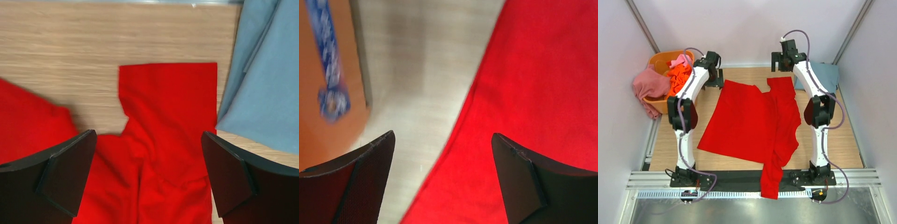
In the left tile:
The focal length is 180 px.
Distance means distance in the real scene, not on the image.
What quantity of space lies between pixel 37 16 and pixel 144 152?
0.278 m

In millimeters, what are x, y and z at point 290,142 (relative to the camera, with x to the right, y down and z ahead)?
(207, 45, 265)

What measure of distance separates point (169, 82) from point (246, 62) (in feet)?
0.387

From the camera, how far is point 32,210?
0.074m

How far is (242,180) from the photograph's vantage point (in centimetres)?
8.2

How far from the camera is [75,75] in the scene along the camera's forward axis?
0.301 m

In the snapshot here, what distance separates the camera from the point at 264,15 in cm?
25.6

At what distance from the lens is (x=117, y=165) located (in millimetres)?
311

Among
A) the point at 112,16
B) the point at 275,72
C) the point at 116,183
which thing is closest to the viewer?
the point at 275,72

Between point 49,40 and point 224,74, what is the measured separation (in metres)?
0.287

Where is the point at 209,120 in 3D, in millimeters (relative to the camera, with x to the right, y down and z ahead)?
(99, 14, 299)

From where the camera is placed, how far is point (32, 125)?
311mm

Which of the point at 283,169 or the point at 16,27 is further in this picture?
the point at 16,27

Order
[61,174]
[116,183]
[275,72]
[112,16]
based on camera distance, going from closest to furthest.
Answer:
1. [61,174]
2. [275,72]
3. [112,16]
4. [116,183]

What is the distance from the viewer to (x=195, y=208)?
0.314 metres

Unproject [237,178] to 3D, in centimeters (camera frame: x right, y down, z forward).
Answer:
(4.2, 3.2, 8.7)

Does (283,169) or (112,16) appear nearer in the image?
(283,169)

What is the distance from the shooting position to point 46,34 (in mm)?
295

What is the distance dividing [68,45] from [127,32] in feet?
0.320

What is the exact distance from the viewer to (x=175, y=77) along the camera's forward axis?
294 mm

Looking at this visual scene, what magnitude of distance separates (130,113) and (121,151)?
64 mm

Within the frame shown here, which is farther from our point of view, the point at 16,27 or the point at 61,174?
the point at 16,27

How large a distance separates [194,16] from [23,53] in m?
0.282
